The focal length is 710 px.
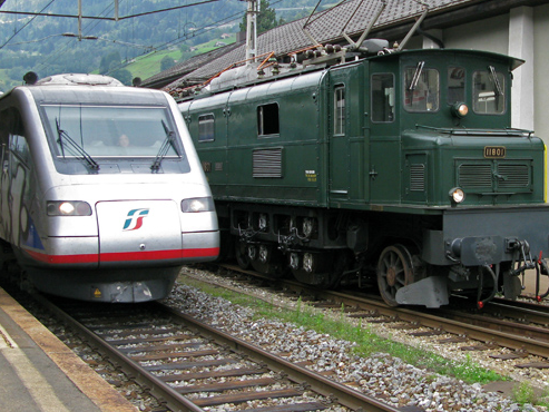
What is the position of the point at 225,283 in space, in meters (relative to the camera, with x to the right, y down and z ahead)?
(-0.88, 1.39, 12.80)

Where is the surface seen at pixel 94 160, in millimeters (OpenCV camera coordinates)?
(-2117, -533, 8380)

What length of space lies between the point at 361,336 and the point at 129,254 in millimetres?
2744

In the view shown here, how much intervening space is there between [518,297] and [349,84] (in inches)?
172

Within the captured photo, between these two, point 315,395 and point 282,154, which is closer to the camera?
point 315,395

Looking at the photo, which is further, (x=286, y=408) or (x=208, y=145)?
(x=208, y=145)

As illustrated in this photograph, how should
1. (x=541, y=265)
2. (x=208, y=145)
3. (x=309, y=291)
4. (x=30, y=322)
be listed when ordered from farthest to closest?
(x=208, y=145)
(x=309, y=291)
(x=541, y=265)
(x=30, y=322)

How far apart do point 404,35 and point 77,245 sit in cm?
1284

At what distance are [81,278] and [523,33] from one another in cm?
1150

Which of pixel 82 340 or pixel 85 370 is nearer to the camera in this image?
pixel 85 370

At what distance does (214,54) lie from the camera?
131 feet

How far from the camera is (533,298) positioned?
10.9m

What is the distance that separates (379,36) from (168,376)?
14.2m

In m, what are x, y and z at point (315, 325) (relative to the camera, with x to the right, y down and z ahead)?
(0.51, 1.47, 8.71)

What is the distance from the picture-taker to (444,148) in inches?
350

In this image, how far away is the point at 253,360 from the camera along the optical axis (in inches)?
280

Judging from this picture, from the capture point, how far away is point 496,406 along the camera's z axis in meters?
5.57

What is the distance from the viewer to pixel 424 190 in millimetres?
8976

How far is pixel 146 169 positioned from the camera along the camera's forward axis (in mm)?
8552

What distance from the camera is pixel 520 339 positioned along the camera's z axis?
25.8 ft

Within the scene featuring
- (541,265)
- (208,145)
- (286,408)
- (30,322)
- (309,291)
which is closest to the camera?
(286,408)

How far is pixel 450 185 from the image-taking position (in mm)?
8881

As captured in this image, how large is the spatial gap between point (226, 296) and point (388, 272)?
8.36 ft
